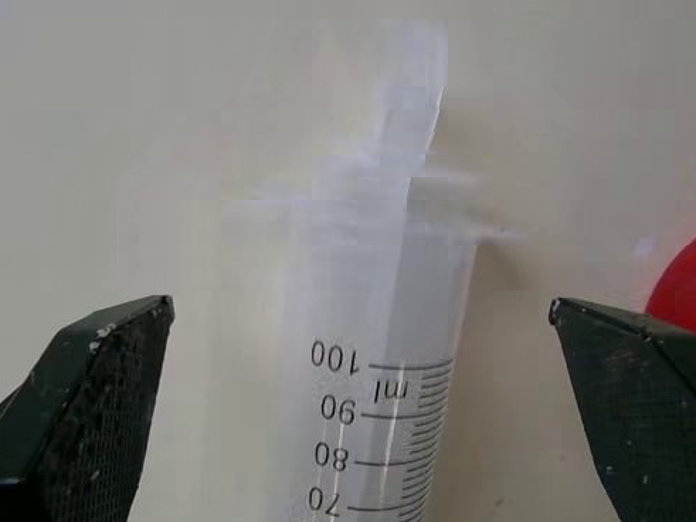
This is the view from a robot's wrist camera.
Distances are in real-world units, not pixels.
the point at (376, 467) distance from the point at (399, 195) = 0.05 m
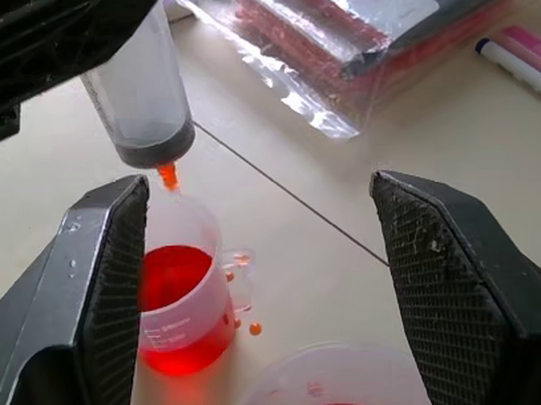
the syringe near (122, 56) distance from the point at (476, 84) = 0.33 m
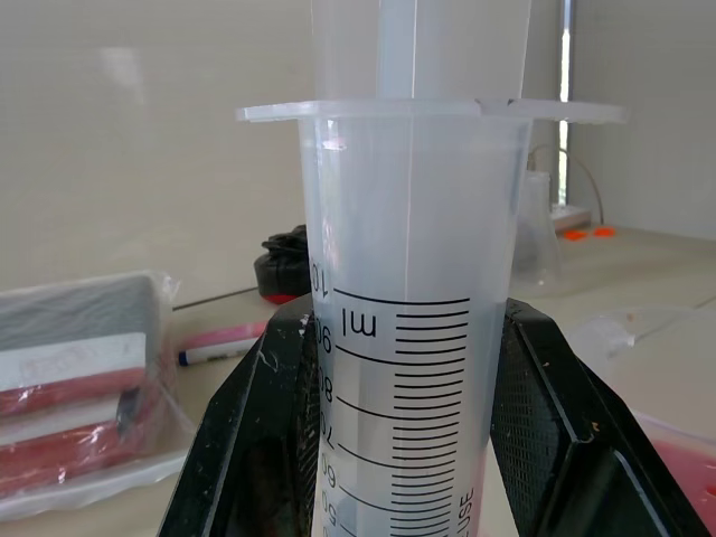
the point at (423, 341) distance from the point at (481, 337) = 0.01 m
